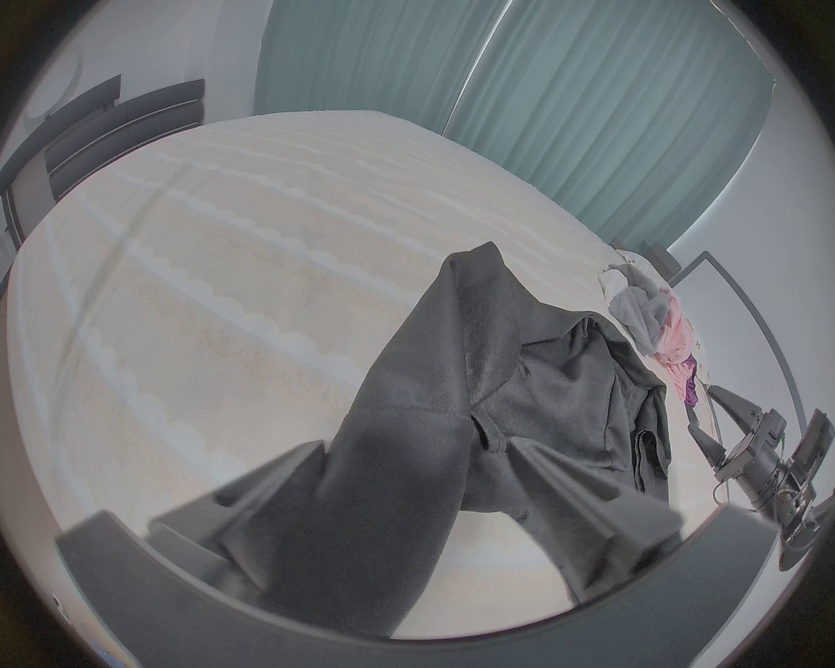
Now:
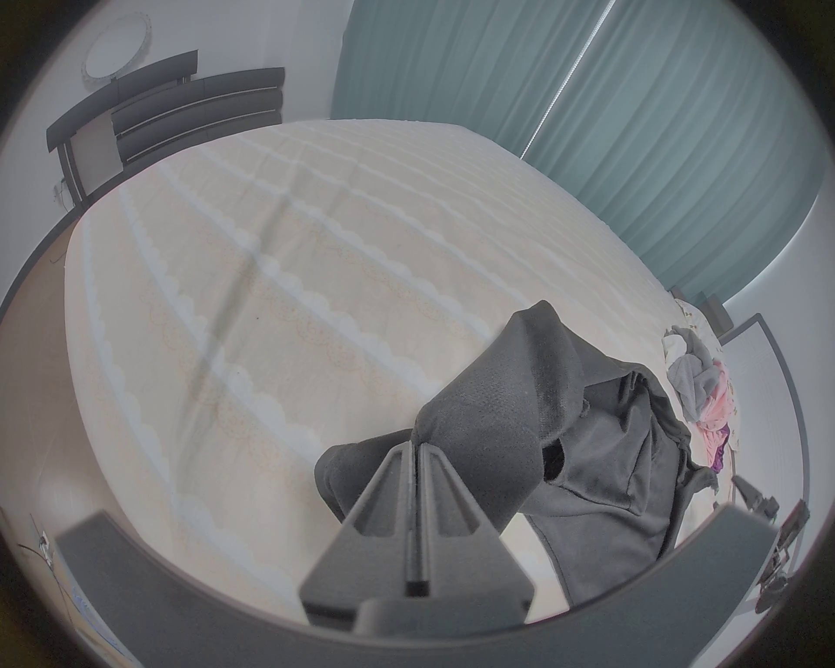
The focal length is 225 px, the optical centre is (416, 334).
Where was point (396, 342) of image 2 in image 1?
[218, 284]
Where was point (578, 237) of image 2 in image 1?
[489, 190]
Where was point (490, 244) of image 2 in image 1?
[362, 192]
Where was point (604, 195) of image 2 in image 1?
[530, 161]
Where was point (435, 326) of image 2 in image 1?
[265, 265]
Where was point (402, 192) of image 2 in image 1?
[274, 163]
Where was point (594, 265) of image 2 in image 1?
[506, 212]
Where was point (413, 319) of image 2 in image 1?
[243, 262]
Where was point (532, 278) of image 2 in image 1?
[411, 217]
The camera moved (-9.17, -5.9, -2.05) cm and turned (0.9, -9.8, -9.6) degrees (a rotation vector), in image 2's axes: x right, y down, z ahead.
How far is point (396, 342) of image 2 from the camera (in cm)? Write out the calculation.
Same point in image 1: (218, 284)
Lens distortion: too large to triangulate
Estimated depth ≈ 16.5 cm
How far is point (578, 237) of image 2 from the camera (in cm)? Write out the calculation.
Same point in image 1: (489, 190)
Lens distortion: too large to triangulate
Estimated depth ≈ 45.9 cm
